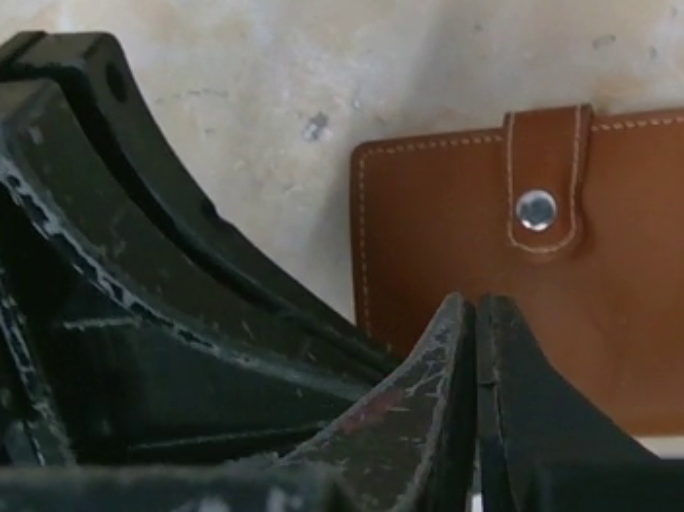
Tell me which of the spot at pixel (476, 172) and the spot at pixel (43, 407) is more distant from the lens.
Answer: The spot at pixel (476, 172)
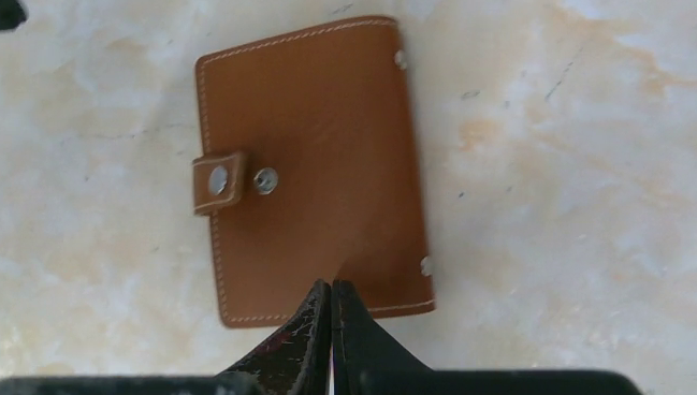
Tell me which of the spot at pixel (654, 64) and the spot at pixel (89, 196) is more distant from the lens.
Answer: The spot at pixel (89, 196)
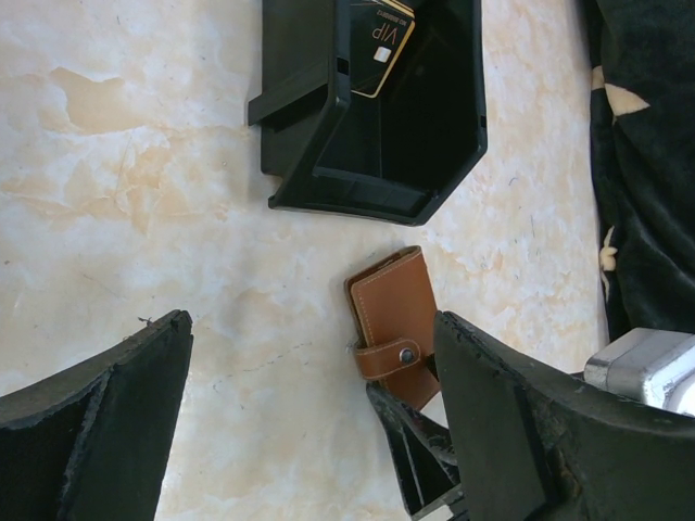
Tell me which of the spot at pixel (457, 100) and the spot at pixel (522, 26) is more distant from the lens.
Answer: The spot at pixel (522, 26)
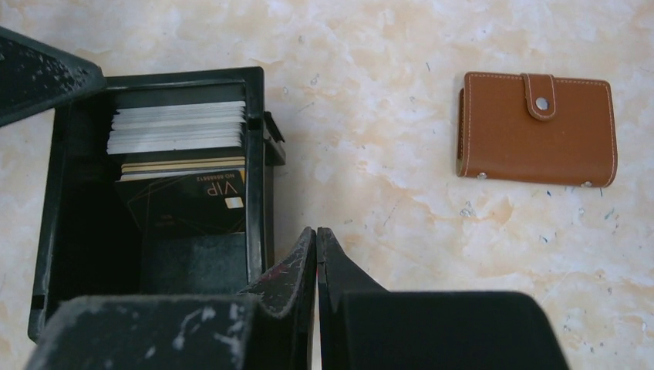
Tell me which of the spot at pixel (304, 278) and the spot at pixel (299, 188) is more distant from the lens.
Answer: The spot at pixel (299, 188)
